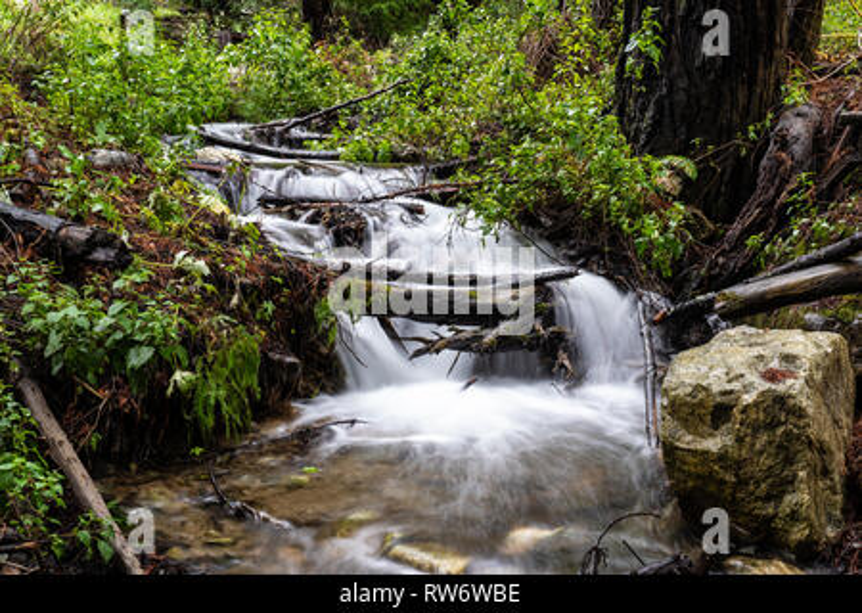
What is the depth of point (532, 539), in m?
2.82
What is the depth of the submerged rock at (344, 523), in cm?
283.8
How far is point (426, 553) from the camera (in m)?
2.64
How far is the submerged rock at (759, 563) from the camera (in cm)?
252.3
